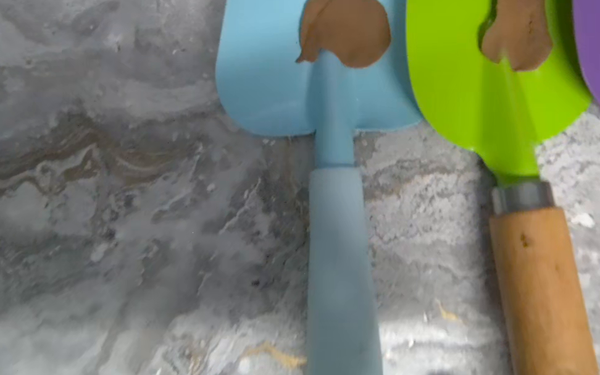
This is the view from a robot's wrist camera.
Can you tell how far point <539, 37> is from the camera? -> I'd estimate 13.1 centimetres.
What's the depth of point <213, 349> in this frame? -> It's about 14.9 centimetres away.
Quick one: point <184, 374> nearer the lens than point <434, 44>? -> No.
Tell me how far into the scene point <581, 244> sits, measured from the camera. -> About 13.7 centimetres from the camera.
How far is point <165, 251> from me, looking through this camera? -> Roughly 14.9 centimetres.
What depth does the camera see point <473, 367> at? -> Around 14.1 centimetres.
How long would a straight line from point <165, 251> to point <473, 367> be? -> Somewhere around 11.5 centimetres.
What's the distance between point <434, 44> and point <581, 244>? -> The distance is about 8.3 centimetres.
